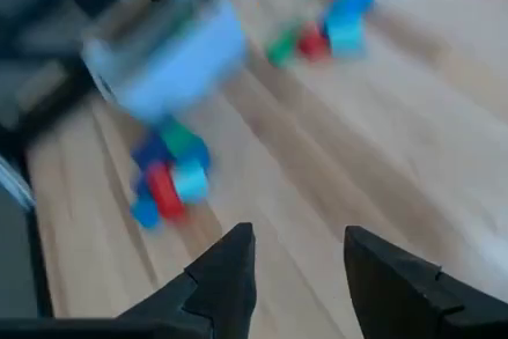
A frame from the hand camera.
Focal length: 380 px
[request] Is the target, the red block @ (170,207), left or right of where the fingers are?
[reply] left
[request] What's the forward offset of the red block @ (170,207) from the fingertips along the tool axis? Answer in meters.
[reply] 0.271 m
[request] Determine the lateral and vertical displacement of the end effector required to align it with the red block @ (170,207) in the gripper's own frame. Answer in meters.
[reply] left 0.112 m and down 0.118 m
